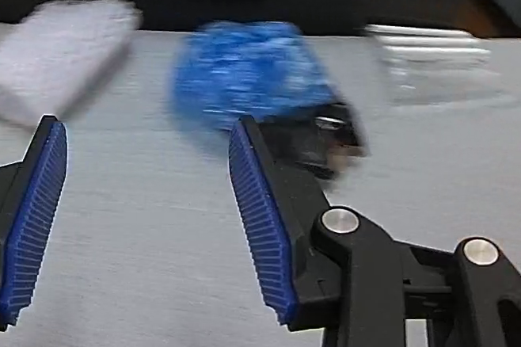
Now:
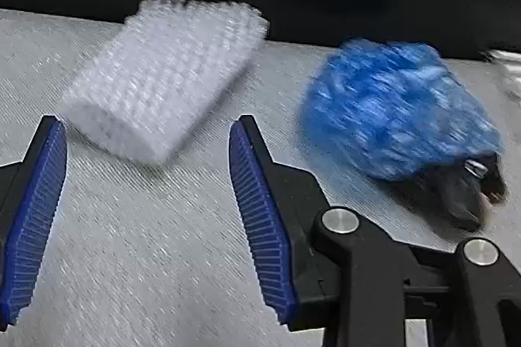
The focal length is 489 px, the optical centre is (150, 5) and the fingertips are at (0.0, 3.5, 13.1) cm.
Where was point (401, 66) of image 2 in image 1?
[254, 40]
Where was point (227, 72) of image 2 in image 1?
[101, 53]
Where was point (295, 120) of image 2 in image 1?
[164, 90]
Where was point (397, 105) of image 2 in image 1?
[246, 71]
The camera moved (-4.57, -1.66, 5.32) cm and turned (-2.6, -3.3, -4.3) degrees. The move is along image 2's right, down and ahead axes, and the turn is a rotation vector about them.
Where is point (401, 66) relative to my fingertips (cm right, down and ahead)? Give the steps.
Match in image 1: (254, 40)
Lens distortion: too large to triangulate
Depth by eye ≈ 20.6 cm
Right of the camera ≈ 11.8 cm
Down from the camera ≈ 2.9 cm
Offset = (right, down, depth) - fingertips = (11.8, 2.9, 20.6) - (0.0, 3.5, 13.1) = (11.8, -0.6, 7.5) cm
If I closed now, would that point be between the fingertips? no
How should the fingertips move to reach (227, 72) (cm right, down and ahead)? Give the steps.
Match in image 1: (101, 53)
Lens distortion: small
Corrected for the turn = (101, 53) rotated by (2.6, 3.3, 4.3) degrees = (127, 28)
Disparity in x = 127 - 227 = -100 px
Pixels from centre = 127 - 150 = -23 px
Depth = (focal length × move right - pixels from centre × move ahead) / disparity = (489 × (-4.57) - (-23) × 5.32) / (-100) = (-2234.73 - (-122.36)) / (-100) = -2112.37 / (-100) = 21.1 cm
Right of the camera = (x - centre x) × depth / focal length = (227 - 150) × 21.1 / 489 = 3.3 cm
Down from the camera = (y - centre y) × depth / focal length = (72 - 5) × 21.1 / 489 = 2.9 cm
Offset = (right, down, depth) - fingertips = (3.3, 2.9, 21.1) - (0.0, 3.5, 13.1) = (3.3, -0.6, 8.0) cm
If I closed now, would that point be between the fingertips? no
